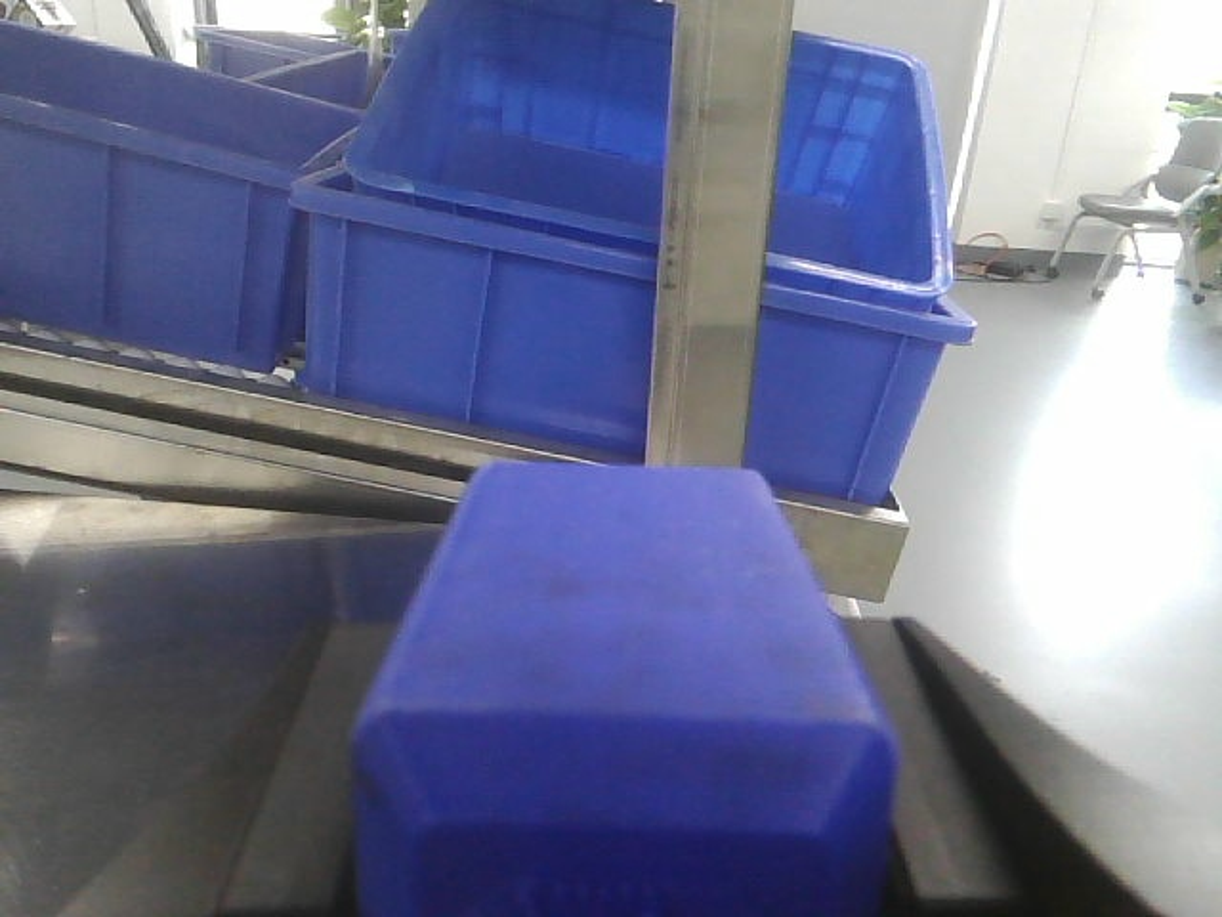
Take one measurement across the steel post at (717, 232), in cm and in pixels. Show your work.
Physical size ~ 6.0 cm
Edges: (664, 229), (767, 235)
Size in pixels = sqrt((767 - 664)**2 + (235 - 229)**2) = 103 px
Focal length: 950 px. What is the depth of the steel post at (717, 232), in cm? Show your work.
Distance = focal length * physical size / size in pixels = 950 * 6.0 / 103 = 55.3 cm
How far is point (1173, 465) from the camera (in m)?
2.713
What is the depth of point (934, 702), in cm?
9.6
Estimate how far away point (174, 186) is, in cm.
69.7
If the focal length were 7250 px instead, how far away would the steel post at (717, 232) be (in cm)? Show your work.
Distance = focal length * physical size / size in pixels = 7250 * 6.0 / 103 = 422.3 cm
